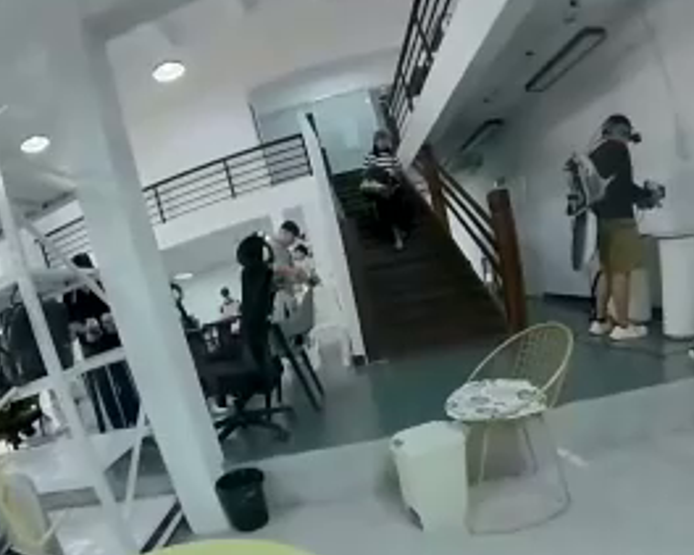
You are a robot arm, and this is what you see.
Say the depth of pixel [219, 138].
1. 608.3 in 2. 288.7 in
2.
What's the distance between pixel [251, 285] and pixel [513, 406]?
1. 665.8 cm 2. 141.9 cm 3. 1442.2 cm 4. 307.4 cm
2.
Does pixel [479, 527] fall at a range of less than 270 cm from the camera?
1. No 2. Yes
2.
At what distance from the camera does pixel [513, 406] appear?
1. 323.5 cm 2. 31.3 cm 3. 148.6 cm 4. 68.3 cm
3.
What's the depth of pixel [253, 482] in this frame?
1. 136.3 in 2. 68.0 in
2.
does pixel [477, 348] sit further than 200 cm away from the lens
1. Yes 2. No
1.
